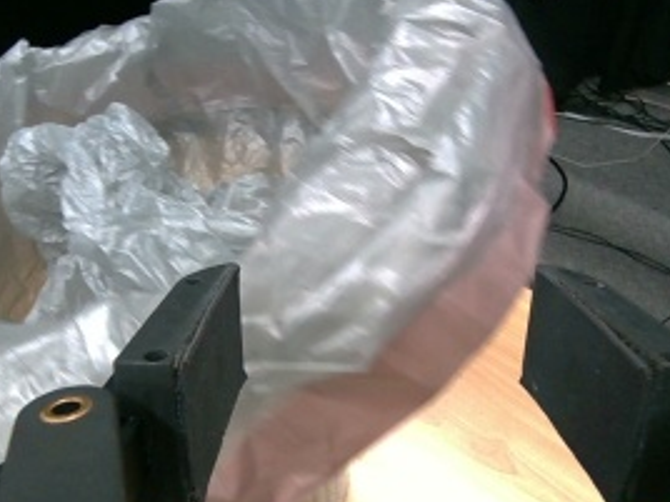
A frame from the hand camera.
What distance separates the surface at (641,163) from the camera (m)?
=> 1.722m
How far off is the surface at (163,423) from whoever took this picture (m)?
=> 0.071m
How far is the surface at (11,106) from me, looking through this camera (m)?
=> 0.256m
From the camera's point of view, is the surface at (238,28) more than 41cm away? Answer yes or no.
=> no
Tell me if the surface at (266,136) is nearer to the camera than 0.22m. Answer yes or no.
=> no
